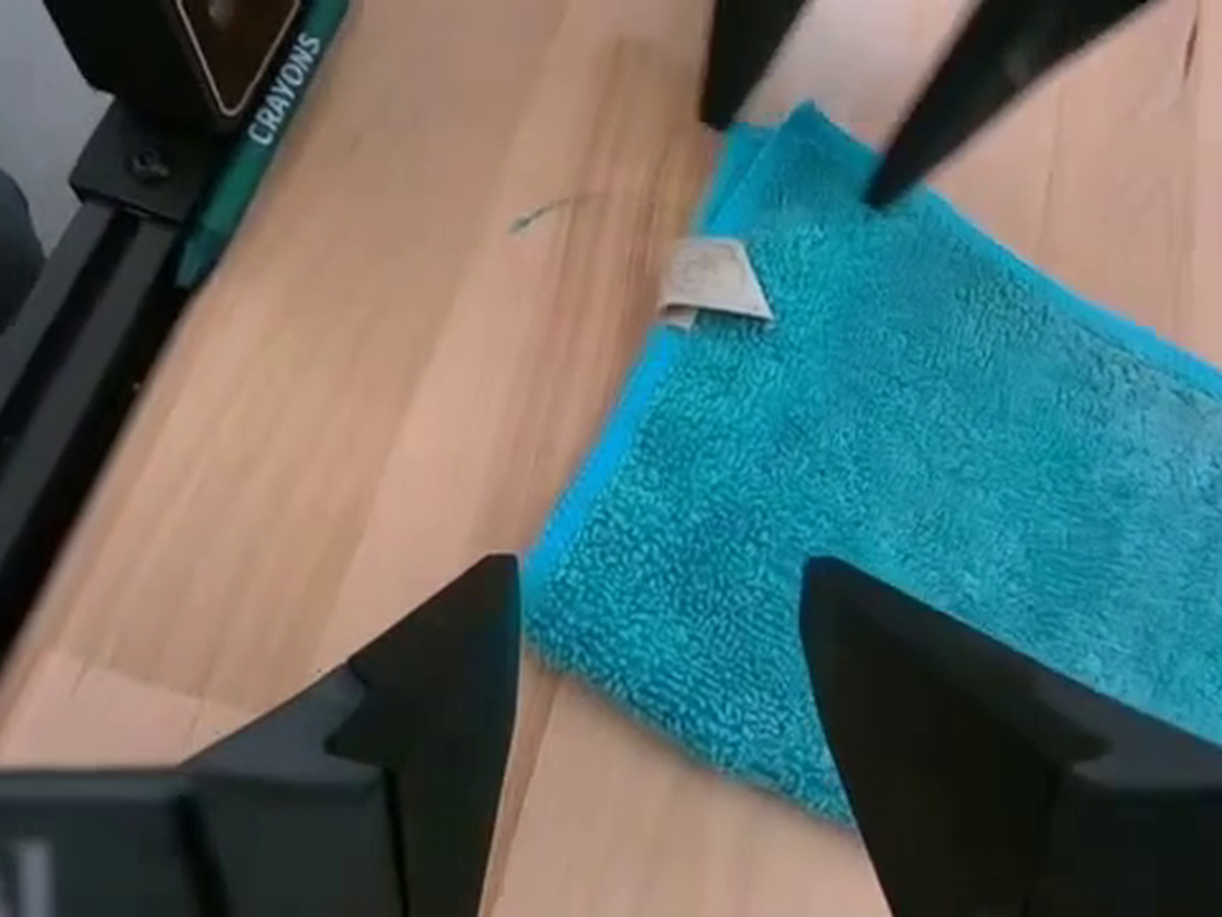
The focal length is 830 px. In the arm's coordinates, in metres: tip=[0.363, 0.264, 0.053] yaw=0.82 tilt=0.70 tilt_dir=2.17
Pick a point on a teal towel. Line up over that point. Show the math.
Teal towel: at (955, 434)
Where the gripper would land: (592, 640)
Offset right in the picture ≈ 0.084 m
Offset up in the picture ≈ 0.048 m
Picture right, in the arm's axes = (cos(yaw), sin(yaw)) = (cos(0.82), sin(0.82)) = (0.682, 0.731)
Picture up, in the arm's axes = (-sin(yaw), cos(yaw)) = (-0.731, 0.682)
Move = offset right × picture right + offset up × picture up = 0.084 × (0.682, 0.731) + 0.048 × (-0.731, 0.682) = (0.022, 0.094) m
Goal = tip + move = (0.363, 0.264) + (0.022, 0.094) = (0.385, 0.358) m
Length of the move = √(0.022² + 0.094²) = 0.097 m
Lined up before the move (within 0.02 m)? 0.097 ≥ 0.02, so no
